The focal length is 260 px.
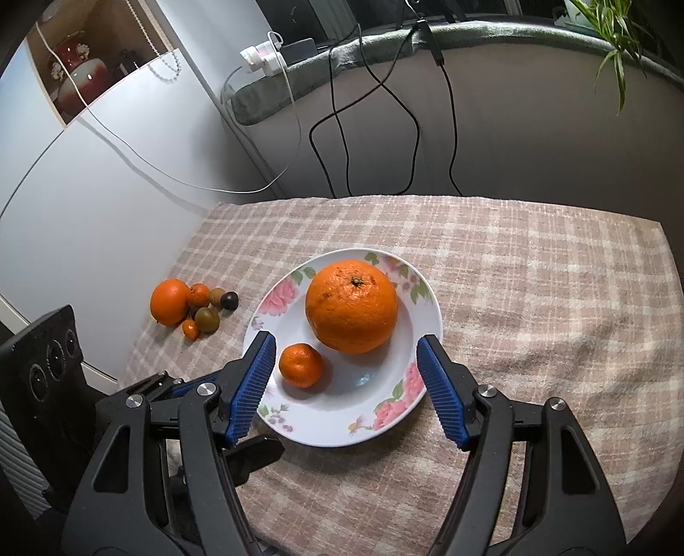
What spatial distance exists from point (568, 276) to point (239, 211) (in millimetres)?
519

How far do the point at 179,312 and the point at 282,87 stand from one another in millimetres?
416

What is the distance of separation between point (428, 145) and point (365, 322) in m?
0.33

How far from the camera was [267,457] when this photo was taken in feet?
0.32

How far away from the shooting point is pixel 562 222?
20.7 centimetres

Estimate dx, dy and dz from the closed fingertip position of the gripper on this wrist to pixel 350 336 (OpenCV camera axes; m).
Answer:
(0.003, 0.009, 0.050)

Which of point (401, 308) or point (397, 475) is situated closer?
point (397, 475)

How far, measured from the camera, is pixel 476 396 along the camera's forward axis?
69 mm

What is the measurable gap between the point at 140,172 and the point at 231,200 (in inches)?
9.48

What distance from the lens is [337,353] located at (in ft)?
0.72

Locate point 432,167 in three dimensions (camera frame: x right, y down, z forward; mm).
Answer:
(151, -176, 407)

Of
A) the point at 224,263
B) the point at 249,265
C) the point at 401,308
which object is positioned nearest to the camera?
the point at 401,308

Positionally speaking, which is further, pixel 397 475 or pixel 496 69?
pixel 496 69

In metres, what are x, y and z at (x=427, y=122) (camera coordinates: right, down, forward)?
(0.128, -0.225, 0.343)

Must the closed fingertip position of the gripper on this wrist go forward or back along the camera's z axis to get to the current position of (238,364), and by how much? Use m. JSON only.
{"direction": "back", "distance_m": 0.042}

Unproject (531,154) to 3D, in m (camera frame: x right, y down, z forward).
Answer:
(0.280, -0.172, 0.291)

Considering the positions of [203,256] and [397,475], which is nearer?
[397,475]

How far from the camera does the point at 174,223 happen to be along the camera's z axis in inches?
18.21

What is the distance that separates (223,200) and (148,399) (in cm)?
52.1

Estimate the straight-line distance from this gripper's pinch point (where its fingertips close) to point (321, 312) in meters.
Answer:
0.06

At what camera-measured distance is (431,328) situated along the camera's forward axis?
0.588 ft

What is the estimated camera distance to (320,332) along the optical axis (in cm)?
18.8

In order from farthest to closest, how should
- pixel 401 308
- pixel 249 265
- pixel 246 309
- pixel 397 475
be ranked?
pixel 249 265 > pixel 246 309 > pixel 401 308 > pixel 397 475

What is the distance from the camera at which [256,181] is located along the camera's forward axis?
62.8cm

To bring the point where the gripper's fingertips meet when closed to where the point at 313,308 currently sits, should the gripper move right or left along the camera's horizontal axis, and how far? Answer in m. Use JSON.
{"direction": "left", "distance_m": 0.023}

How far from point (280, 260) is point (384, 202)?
0.15 metres

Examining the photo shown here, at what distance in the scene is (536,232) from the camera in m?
0.22
